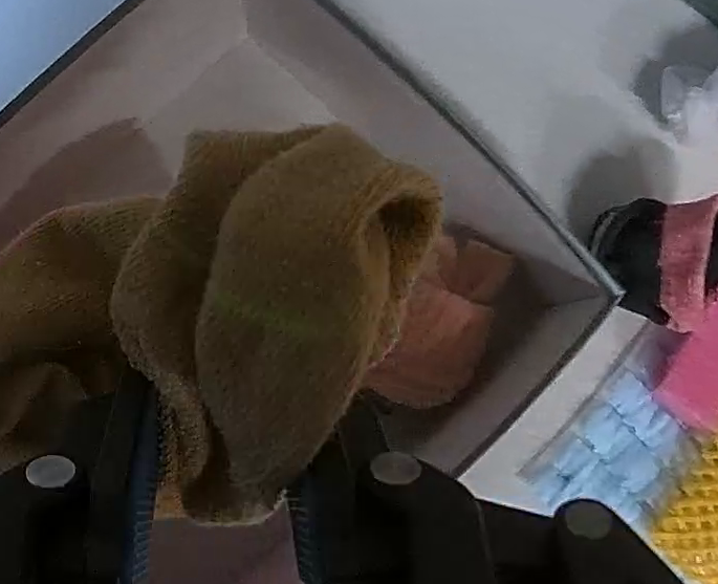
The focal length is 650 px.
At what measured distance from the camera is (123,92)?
258 millimetres

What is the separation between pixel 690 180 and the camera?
0.325m

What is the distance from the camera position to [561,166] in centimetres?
32.0

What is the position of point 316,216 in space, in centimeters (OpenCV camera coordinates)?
(-0.5, -1.0, 8.2)

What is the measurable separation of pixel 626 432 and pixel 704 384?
0.151 feet

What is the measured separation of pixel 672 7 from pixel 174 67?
297mm

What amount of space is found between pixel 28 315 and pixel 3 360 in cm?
1.0

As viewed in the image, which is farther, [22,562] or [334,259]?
[334,259]

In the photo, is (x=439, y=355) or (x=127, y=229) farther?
(x=439, y=355)

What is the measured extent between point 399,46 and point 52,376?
0.869ft

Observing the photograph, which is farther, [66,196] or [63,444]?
[66,196]

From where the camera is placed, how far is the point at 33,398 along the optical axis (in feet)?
0.365

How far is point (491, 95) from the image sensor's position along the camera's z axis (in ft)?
1.053

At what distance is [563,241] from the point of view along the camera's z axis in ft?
0.717

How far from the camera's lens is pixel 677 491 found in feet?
0.961

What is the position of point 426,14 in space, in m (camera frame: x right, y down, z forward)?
(0.041, -0.146, 0.323)

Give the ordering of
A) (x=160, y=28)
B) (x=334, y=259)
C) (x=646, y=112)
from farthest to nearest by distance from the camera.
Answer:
(x=646, y=112) → (x=160, y=28) → (x=334, y=259)

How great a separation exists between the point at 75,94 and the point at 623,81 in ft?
0.931

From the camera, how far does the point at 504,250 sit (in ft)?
0.897

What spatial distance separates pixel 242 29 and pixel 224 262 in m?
0.255

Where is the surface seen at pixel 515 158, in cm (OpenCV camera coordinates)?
(8.1, -6.4, 31.9)

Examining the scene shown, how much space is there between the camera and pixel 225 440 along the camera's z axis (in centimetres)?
9.0

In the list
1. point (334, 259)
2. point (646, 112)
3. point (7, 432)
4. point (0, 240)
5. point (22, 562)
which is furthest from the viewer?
point (646, 112)
